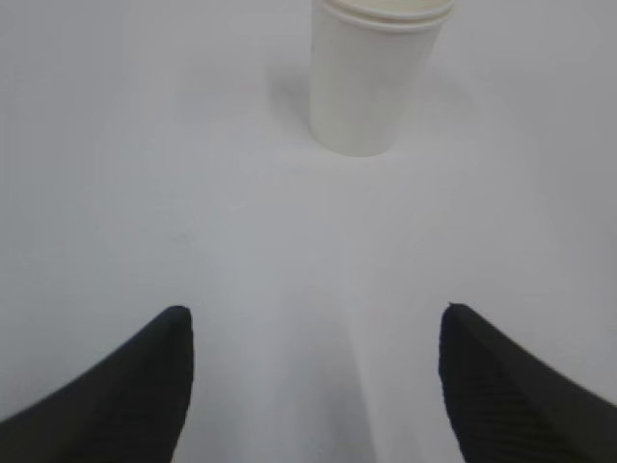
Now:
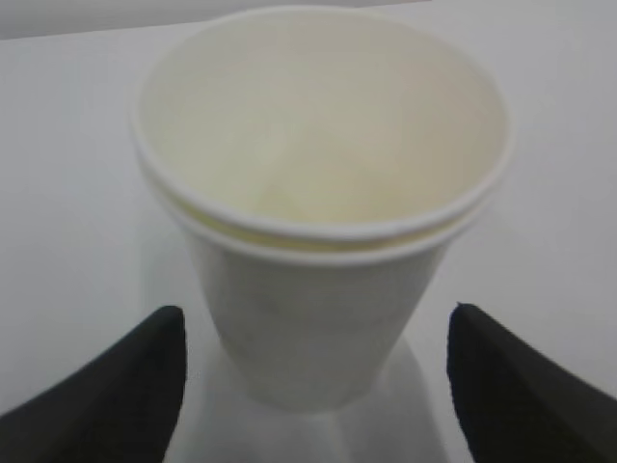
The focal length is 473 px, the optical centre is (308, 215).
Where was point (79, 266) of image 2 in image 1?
[235, 88]
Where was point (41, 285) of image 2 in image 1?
[216, 92]
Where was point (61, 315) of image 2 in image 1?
[228, 105]
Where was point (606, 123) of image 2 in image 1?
[570, 68]
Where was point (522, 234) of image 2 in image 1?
[490, 113]
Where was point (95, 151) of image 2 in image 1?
[238, 37]
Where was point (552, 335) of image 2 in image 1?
[491, 155]
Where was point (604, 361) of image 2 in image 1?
[516, 168]
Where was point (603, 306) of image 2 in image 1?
[526, 149]
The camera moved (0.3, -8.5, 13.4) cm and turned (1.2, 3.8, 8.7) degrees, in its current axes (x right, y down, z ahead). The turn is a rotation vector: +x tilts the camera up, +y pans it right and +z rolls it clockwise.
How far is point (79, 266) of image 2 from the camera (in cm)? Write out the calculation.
Match in image 1: (235, 88)
Lens distortion: small
Without the rotation = (235, 88) rotated by (-1.2, -3.8, -8.7) degrees = (185, 112)
Disparity in y = 112 - 266 = -154 px
Pixels from centre = 112 - 215 = -103 px
Depth = (focal length × move down - pixels from centre × move ahead) / disparity = (473 × (-8.5) - (-103) × 13.4) / (-154) = (-4020.5 - (-1380.2)) / (-154) = -2640.3 / (-154) = 17.1 cm
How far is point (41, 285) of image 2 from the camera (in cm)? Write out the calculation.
Match in image 1: (216, 92)
Lens distortion: small
Without the rotation = (216, 92) rotated by (-1.2, -3.8, -8.7) degrees = (166, 118)
Disparity in y = 118 - 285 = -167 px
Pixels from centre = 118 - 215 = -97 px
Depth = (focal length × move down - pixels from centre × move ahead) / disparity = (473 × (-8.5) - (-97) × 13.4) / (-167) = (-4020.5 - (-1299.8)) / (-167) = -2720.7 / (-167) = 16.3 cm
